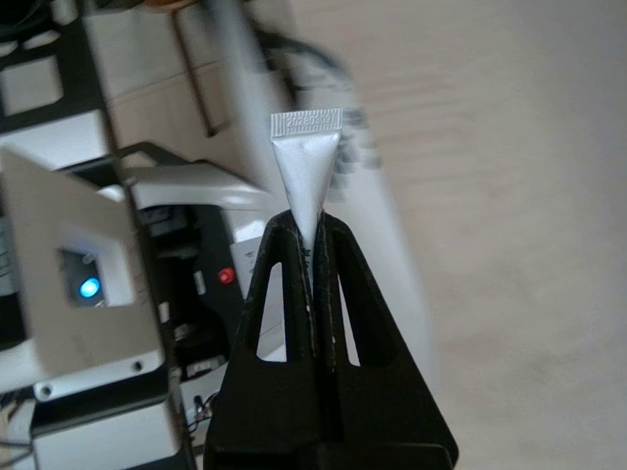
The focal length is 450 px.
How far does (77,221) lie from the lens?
321 millimetres

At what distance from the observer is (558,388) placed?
0.292 m

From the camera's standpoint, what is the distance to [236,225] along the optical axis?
2.734 ft

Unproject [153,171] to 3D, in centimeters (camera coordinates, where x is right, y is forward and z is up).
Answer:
(-31.2, 85.0, 12.4)

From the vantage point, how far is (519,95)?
315 mm

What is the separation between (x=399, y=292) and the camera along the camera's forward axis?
24.3 cm

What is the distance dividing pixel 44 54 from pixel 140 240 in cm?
23.8

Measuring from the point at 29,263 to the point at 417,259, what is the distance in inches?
9.18

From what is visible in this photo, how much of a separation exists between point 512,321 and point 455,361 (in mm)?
44

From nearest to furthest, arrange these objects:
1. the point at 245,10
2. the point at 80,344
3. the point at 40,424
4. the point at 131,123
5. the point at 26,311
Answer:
the point at 245,10, the point at 26,311, the point at 80,344, the point at 40,424, the point at 131,123

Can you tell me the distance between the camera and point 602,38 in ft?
1.052

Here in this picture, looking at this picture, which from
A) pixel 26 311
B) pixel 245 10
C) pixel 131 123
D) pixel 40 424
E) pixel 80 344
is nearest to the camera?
pixel 245 10

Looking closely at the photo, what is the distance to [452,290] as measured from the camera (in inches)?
11.74

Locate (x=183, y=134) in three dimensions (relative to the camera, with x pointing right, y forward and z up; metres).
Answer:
(-0.336, 1.126, 0.258)

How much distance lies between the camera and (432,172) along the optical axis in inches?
12.09

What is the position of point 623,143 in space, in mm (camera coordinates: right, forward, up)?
(200, 312, 59)

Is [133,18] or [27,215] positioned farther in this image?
[133,18]

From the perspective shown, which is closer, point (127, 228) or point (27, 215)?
point (27, 215)

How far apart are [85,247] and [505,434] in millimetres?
341

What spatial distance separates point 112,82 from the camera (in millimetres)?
1156

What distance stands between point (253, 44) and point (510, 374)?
9.74 inches

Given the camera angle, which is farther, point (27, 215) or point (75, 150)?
point (75, 150)

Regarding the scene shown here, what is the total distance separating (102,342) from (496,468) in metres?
0.273
